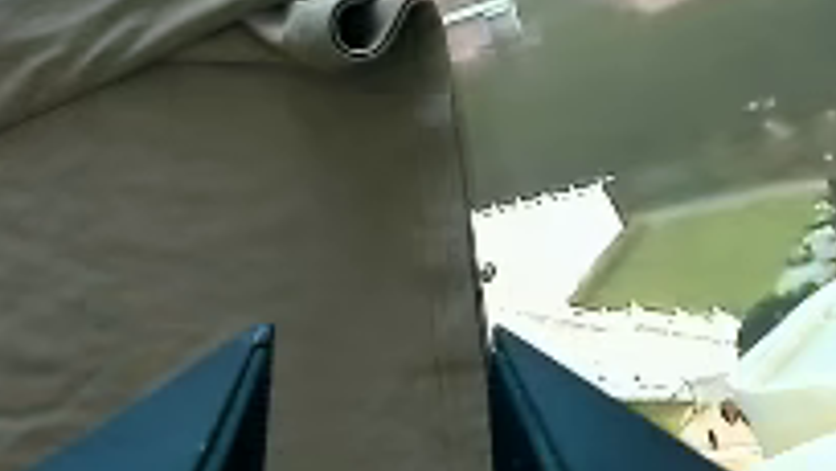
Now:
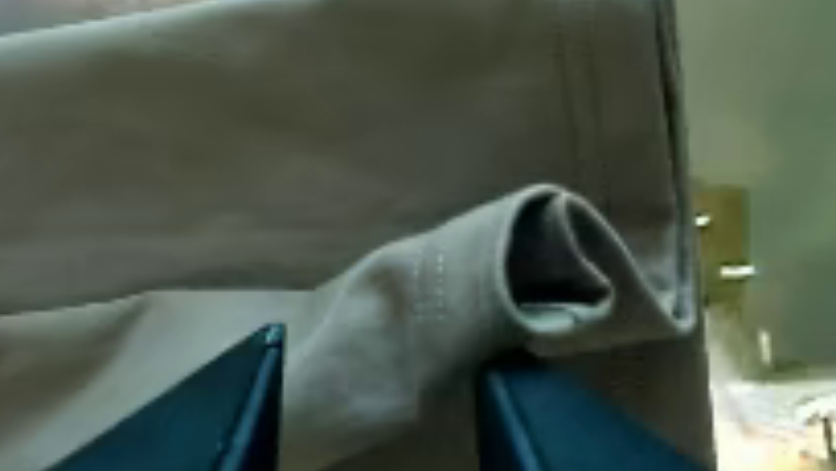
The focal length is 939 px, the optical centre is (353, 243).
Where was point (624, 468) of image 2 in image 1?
on the gripper
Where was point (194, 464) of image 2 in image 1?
on the gripper
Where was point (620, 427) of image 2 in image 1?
on the gripper
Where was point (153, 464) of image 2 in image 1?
on the gripper
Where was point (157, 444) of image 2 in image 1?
on the gripper
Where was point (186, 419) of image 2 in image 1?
on the gripper
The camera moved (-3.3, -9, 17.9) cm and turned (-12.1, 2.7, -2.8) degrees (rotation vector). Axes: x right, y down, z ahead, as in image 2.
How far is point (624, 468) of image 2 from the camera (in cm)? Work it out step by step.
Match in image 1: it moves with the camera, so can't triangulate
Estimated depth ≈ 14.2 cm
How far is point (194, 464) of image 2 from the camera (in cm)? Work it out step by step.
Match in image 1: it moves with the camera, so can't triangulate
Estimated depth ≈ 15.1 cm
